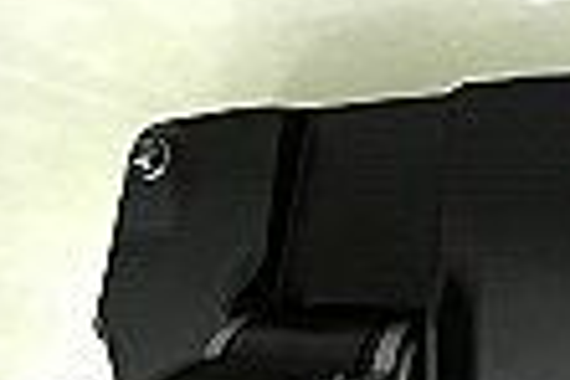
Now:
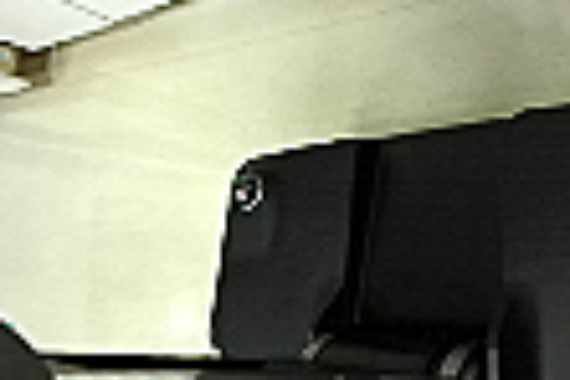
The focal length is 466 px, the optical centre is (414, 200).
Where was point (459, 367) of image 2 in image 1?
[397, 347]
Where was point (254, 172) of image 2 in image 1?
[160, 136]
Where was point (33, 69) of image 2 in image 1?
out of view
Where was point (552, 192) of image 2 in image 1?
[492, 166]
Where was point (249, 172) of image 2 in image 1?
[154, 136]
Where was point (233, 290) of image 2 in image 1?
[128, 266]
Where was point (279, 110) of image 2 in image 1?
[191, 79]
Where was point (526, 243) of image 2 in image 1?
[465, 219]
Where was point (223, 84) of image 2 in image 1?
[123, 46]
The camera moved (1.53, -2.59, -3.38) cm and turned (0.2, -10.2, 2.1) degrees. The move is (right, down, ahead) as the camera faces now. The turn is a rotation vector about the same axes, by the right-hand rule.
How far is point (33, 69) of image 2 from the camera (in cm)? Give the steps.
Same point in image 1: out of view, so can't triangulate
Estimated depth: about 157.5 cm
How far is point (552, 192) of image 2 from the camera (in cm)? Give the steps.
Same point in image 1: (492, 166)
Lens distortion: small
With the camera's turn undone = (492, 166) rotated by (-0.2, 10.2, -2.1) degrees = (579, 162)
Parallax in y = 162 - 192 = -30 px
Pixels from centre = 162 - 200 = -38 px
Depth = (focal length * move down - pixels from centre * move ahead) / parallax = (466 * (-2.59) - (-38) * (-3.38)) / (-30) = (-1206.94 - 128.44) / (-30) = -1335.38 / (-30) = 44.5 cm
